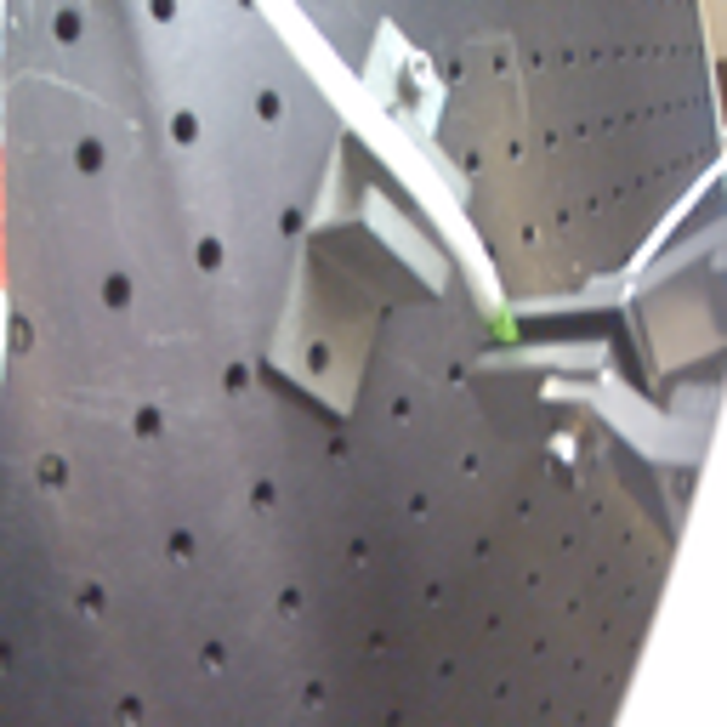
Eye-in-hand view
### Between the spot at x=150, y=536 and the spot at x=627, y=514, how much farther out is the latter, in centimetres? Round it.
14 cm more distance.

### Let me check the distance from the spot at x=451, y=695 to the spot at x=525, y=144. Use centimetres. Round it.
I'd say 16 cm.

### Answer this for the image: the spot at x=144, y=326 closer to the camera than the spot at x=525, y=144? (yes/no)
Yes

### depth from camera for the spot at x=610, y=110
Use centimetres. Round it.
About 26 cm from the camera.

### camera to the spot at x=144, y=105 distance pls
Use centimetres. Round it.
I'd estimate 13 cm.

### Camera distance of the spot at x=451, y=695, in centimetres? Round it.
Close to 20 cm.

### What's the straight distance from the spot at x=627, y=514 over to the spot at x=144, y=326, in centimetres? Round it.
Approximately 24 cm.

